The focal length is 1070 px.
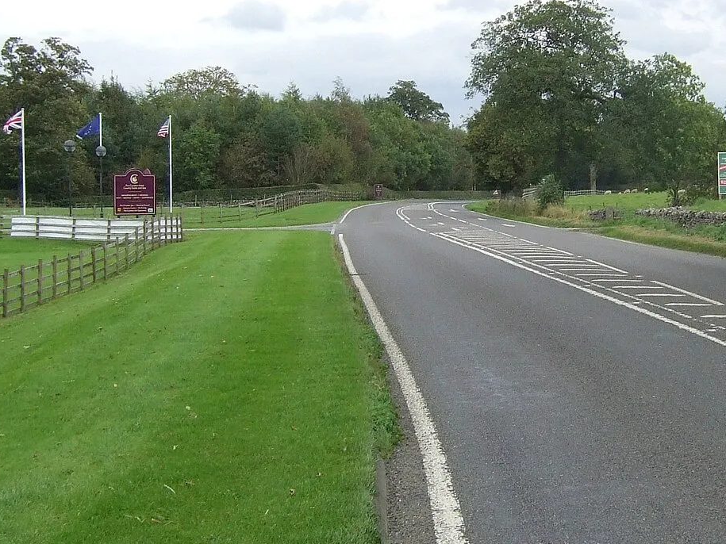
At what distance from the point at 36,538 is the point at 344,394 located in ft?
12.3

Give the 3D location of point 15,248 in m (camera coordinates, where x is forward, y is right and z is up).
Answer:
(48.59, -15.19, 1.12)

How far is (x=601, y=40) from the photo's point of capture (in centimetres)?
6892

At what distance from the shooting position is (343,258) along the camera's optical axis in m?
28.5

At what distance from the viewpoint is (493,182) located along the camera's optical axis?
232ft

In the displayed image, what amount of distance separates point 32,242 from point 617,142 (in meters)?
38.6

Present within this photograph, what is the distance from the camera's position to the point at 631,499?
6523 millimetres

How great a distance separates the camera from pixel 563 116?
68.0 metres

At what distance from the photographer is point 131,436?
849cm

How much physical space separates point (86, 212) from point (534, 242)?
47.1 metres

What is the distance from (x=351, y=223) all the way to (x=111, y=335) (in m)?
40.6

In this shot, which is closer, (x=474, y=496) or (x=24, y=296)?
(x=474, y=496)

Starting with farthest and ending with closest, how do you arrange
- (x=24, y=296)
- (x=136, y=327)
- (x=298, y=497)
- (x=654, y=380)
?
1. (x=24, y=296)
2. (x=136, y=327)
3. (x=654, y=380)
4. (x=298, y=497)

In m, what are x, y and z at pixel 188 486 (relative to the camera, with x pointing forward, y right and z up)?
(6.99, -1.08, -1.34)

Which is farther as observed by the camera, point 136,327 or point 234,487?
point 136,327

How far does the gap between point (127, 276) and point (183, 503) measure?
23.6 metres

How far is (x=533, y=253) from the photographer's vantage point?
2883cm

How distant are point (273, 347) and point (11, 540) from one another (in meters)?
6.08

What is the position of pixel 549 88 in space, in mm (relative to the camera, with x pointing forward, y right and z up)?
(68519, 12189, 11997)

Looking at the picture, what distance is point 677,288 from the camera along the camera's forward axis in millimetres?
18291

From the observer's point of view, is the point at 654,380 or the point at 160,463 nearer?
the point at 160,463

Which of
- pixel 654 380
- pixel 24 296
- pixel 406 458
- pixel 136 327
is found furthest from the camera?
pixel 24 296

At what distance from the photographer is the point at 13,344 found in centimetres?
1673
